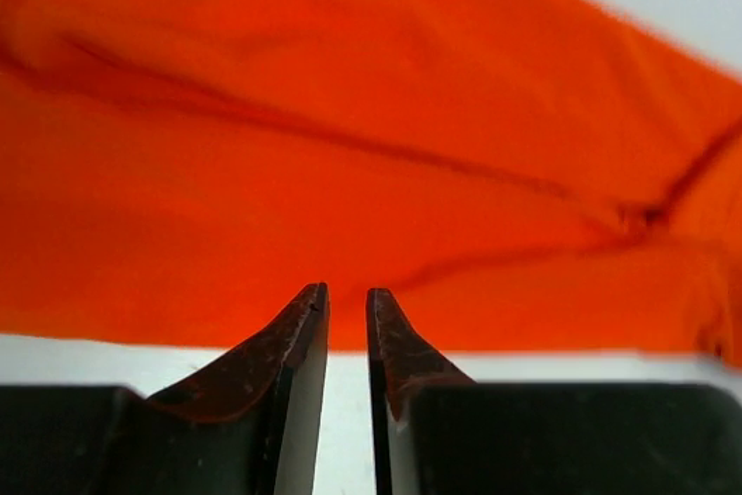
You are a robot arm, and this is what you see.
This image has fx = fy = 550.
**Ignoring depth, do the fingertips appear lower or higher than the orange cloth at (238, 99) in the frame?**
lower

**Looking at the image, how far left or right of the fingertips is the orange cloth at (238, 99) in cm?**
left: 5.0

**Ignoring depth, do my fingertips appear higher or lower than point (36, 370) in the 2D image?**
higher

